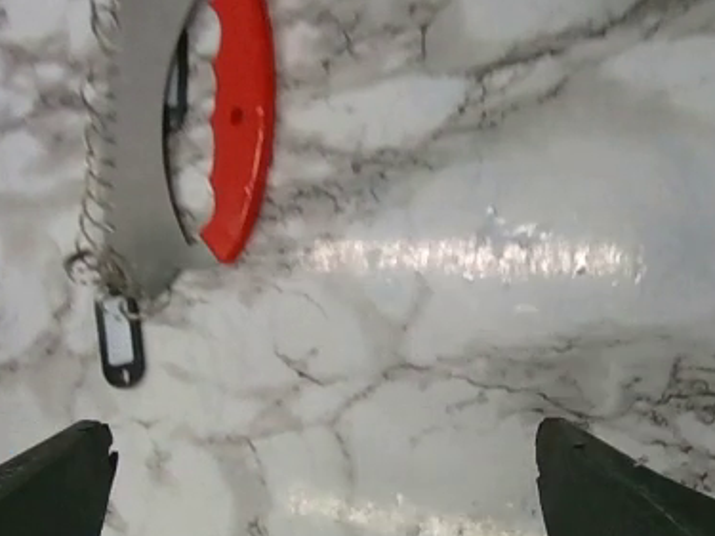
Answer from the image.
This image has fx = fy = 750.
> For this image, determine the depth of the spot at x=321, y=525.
0.280m
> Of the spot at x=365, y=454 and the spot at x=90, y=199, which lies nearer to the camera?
the spot at x=365, y=454
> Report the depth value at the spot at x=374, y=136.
0.283m
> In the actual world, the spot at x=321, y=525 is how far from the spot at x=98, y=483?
0.156m
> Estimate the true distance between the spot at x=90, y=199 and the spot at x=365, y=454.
0.186m
